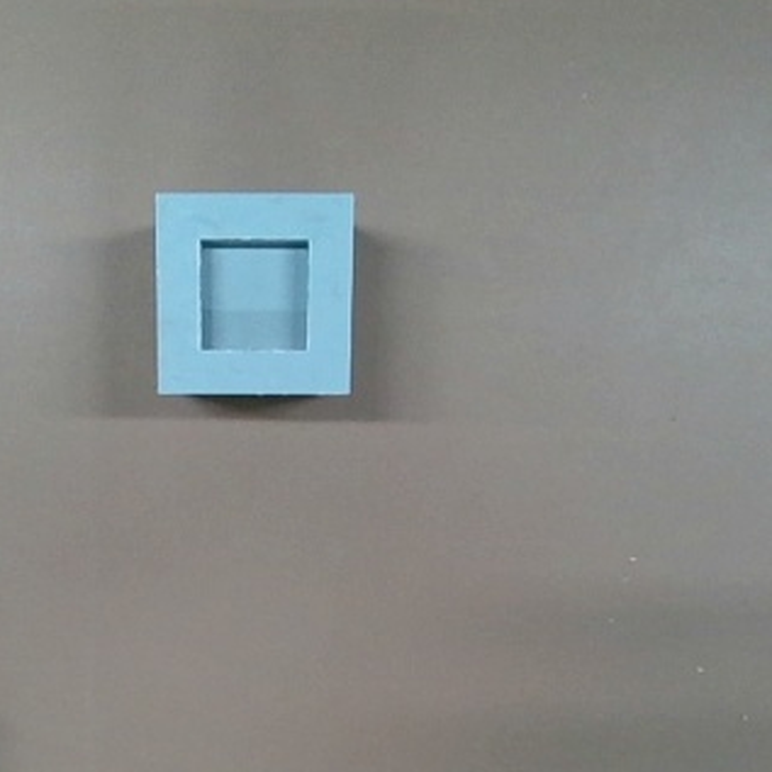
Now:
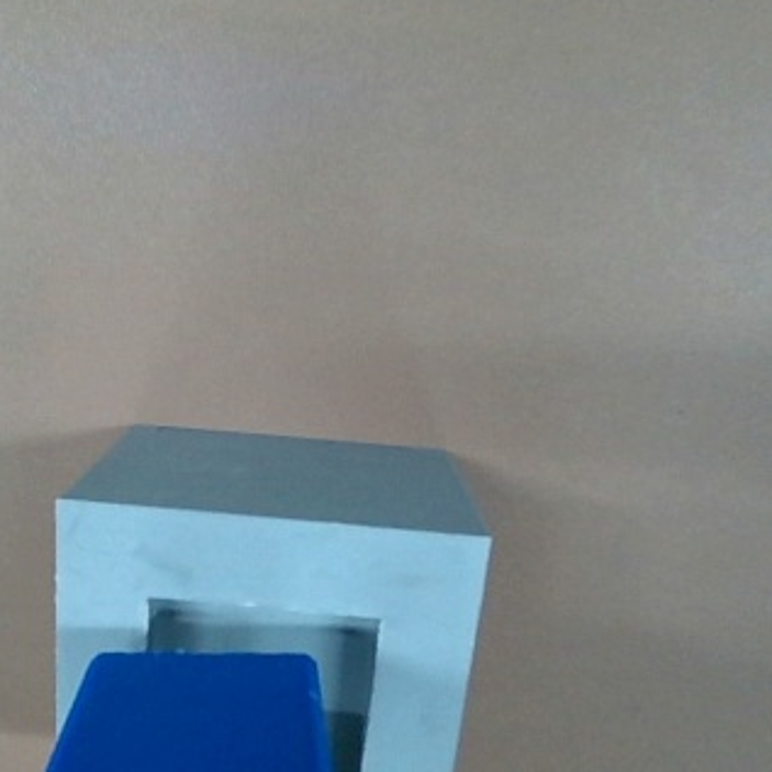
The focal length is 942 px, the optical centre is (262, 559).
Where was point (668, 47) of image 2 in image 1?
[424, 9]
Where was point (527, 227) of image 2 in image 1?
[368, 100]
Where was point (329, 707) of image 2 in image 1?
[288, 302]
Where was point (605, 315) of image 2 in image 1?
[413, 141]
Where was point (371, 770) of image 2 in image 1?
[310, 324]
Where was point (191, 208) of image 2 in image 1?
[199, 102]
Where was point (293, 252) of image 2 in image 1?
[252, 121]
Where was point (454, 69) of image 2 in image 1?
[323, 25]
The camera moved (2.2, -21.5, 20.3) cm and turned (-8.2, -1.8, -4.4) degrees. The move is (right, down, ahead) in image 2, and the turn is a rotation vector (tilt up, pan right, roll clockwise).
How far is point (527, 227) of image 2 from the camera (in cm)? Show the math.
In image 1: (368, 100)
Lens distortion: small
With the camera's turn undone = (368, 100) rotated by (8.2, 1.8, 4.4) degrees = (452, -71)
Parallax in y = -71 − 227 = -298 px
Pixels from centre = -71 − 559 = -630 px
Depth = (focal length × move down − pixels from centre × move ahead) / parallax = (942 × (-21.5) − (-630) × 20.3) / (-298) = (-20253 − (-12789)) / (-298) = -7464 / (-298) = 25.0 cm
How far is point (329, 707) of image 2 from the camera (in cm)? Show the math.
In image 1: (288, 302)
Lens distortion: small
With the camera's turn undone = (288, 302) rotated by (8.2, 1.8, 4.4) degrees = (346, 154)
Parallax in y = 154 − 707 = -553 px
Pixels from centre = 154 − 559 = -405 px
Depth = (focal length × move down − pixels from centre × move ahead) / parallax = (942 × (-21.5) − (-405) × 20.3) / (-553) = (-20253 − (-8221.5)) / (-553) = -12031.5 / (-553) = 21.8 cm
